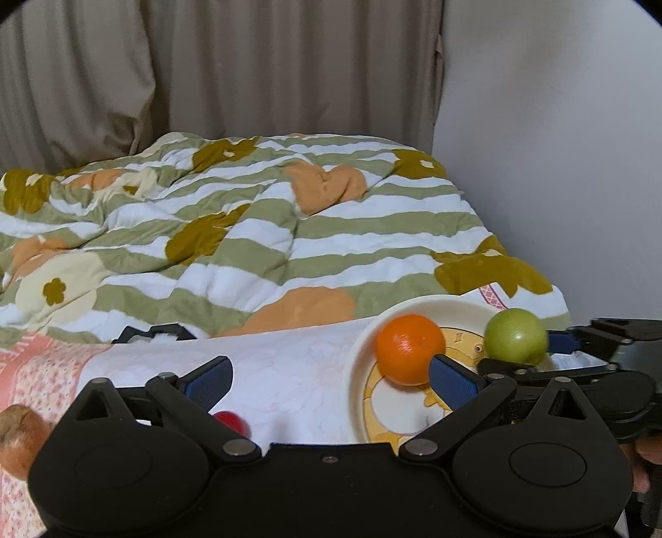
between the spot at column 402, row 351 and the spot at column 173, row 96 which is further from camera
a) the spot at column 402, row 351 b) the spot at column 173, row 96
b
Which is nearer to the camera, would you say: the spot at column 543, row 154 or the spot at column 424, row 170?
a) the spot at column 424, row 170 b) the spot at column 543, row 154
b
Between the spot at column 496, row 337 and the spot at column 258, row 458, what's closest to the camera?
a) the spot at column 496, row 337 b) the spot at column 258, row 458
b
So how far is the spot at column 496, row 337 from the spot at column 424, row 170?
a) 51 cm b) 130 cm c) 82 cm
c
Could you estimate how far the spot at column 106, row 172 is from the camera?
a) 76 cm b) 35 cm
a
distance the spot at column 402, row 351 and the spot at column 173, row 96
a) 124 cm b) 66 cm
a
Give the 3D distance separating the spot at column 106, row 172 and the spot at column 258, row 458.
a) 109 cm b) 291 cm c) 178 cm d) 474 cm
a
